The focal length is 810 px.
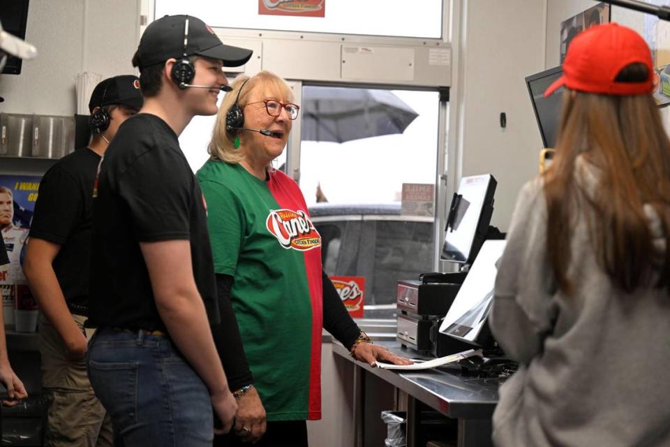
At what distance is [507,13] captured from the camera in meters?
3.72

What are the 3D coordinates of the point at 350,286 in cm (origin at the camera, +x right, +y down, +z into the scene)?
(7, 29, 371)

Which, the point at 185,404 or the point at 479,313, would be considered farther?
the point at 479,313

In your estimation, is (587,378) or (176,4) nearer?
(587,378)

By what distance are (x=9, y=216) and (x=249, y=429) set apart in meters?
2.09

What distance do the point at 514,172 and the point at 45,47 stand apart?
7.04 ft

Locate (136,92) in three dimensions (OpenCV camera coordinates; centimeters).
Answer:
(-65, -43, 267)

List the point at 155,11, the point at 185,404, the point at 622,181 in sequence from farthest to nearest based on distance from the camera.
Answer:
1. the point at 155,11
2. the point at 185,404
3. the point at 622,181

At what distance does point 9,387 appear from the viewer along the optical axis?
7.69 ft

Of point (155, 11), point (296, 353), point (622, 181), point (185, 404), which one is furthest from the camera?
point (155, 11)

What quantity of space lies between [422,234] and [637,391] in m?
2.61

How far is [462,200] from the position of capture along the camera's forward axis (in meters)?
3.19

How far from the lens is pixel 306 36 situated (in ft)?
12.0

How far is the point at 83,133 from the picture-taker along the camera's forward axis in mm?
3379

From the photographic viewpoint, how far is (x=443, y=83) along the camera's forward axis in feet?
12.2

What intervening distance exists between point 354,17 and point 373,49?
202mm

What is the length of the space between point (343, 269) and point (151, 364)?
2387mm

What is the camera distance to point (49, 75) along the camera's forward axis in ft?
11.4

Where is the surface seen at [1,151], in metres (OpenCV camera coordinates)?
(-1.38, -0.29, 3.33)

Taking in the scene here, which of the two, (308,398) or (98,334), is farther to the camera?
(308,398)

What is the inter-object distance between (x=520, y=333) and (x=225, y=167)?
1.00m

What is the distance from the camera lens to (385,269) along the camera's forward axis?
3.79 m

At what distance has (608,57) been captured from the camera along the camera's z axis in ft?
4.02
